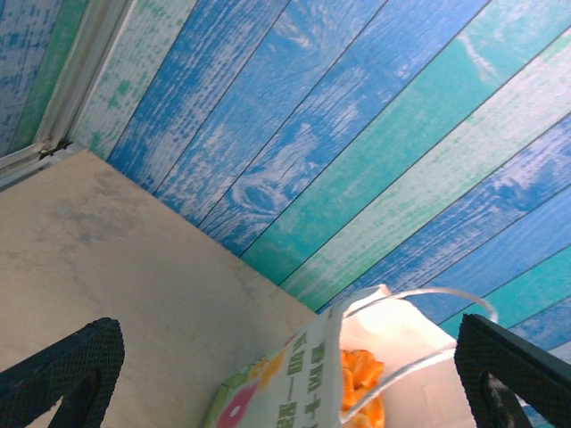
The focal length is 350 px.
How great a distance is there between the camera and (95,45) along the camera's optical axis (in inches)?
18.71

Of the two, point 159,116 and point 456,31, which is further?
point 159,116

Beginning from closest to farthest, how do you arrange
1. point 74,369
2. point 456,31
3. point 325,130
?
point 74,369, point 456,31, point 325,130

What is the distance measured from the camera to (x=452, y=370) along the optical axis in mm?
330

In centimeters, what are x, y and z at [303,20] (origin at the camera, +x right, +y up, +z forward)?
(2.2, 25.4, 45.4)

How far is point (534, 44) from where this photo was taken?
1.426 feet

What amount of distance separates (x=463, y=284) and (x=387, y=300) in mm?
392

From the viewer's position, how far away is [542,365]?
6.5 cm

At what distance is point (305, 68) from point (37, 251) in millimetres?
411

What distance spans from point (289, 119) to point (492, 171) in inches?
12.38

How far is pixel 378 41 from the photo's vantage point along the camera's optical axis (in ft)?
1.493

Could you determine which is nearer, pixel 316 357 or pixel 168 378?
pixel 316 357

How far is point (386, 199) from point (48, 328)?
482mm

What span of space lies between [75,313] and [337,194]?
0.398 meters

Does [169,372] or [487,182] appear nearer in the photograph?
[169,372]

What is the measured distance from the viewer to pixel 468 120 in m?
0.489

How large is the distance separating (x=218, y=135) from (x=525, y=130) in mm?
449

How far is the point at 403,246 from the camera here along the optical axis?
603 millimetres

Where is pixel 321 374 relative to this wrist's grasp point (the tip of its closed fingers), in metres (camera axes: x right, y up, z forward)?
(0.024, -0.083, 0.157)

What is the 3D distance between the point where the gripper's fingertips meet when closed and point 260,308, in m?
0.505

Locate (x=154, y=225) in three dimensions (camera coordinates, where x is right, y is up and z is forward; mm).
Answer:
(-210, -17, 553)

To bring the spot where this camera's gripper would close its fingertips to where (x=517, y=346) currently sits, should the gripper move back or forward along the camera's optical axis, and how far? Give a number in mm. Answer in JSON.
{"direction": "back", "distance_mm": 23}

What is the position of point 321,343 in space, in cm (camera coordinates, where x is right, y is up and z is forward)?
(2.8, -10.4, 28.1)

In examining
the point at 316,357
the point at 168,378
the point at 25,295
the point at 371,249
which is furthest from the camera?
the point at 371,249

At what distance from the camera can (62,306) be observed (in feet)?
1.263

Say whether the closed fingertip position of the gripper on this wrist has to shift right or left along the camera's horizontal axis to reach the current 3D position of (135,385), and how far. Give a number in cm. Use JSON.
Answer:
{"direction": "left", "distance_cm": 16.8}

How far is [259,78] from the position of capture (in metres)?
0.497
